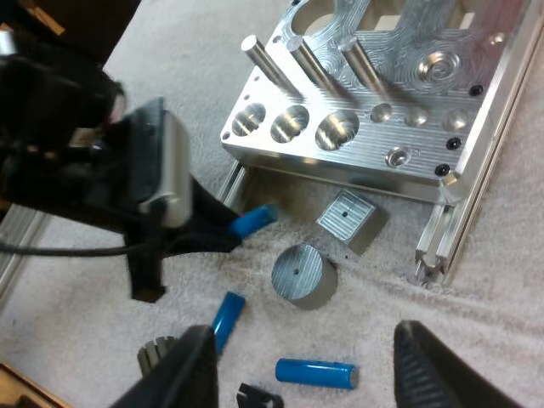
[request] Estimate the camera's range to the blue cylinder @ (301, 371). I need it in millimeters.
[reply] approximately 405 mm
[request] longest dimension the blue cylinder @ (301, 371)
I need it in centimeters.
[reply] approximately 6.6 cm
